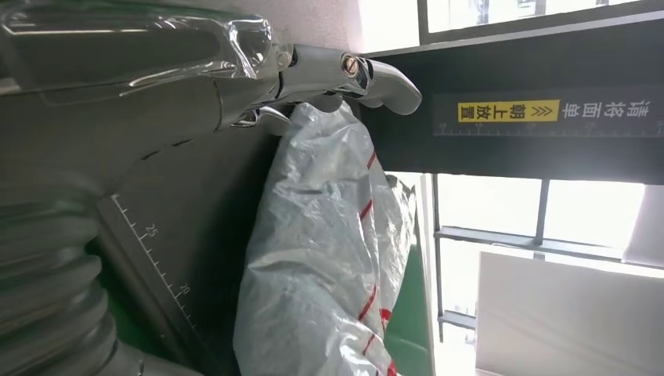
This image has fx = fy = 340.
Estimate how far from the lens the spot at (x=258, y=174) is. Report lengths in cm. Return JSON.
Answer:
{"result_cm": 29.6}
